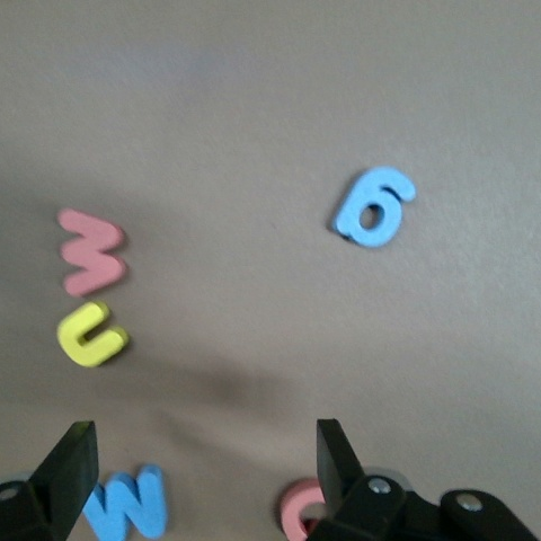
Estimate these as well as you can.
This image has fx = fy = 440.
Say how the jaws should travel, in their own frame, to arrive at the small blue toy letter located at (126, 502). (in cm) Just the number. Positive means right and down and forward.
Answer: [-3.8, +4.7, +2.6]
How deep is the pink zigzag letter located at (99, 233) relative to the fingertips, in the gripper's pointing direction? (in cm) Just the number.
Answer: 2.7
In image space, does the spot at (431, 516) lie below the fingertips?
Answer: yes
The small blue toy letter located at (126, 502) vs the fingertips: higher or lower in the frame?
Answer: lower
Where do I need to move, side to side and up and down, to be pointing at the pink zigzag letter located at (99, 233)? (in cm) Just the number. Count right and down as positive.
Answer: [-4.6, -7.3]
